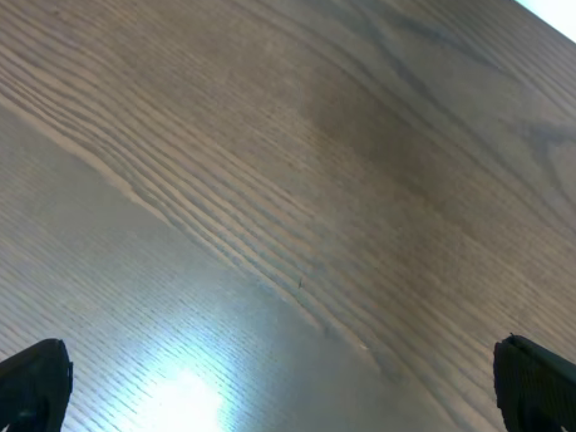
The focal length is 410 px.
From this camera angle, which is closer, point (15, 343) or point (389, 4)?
point (15, 343)

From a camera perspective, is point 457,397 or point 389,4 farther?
point 389,4

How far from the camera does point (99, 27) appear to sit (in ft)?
1.195

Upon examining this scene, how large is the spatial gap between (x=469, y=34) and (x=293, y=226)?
243mm

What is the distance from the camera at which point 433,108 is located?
1.195 ft

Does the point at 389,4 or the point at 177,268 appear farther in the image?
the point at 389,4

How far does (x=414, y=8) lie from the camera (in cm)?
37.2

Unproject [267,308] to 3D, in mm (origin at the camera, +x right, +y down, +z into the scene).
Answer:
(-17, 78, 348)

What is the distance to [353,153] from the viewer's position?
360 mm

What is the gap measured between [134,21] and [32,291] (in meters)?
0.250

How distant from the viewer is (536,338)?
35.0cm

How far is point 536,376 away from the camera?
7.1 centimetres

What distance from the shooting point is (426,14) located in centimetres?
37.1

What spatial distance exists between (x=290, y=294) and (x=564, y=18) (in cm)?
36.4

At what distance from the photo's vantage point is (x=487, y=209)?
35.8 cm

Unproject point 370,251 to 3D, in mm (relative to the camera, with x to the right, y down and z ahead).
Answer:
(72, 31, 353)

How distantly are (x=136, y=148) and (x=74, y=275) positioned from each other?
119 millimetres

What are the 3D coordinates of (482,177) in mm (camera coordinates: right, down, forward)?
(175, -35, 360)

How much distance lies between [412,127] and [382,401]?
0.240m

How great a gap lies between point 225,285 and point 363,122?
0.614 feet

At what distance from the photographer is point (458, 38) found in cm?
37.0
